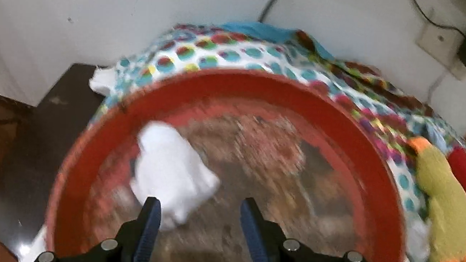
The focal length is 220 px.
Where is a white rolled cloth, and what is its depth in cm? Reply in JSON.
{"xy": [172, 174], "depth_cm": 16.7}
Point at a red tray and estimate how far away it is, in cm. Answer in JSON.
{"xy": [380, 183], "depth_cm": 18.3}
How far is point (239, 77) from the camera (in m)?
0.244
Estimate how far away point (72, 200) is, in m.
0.172
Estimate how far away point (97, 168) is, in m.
0.207
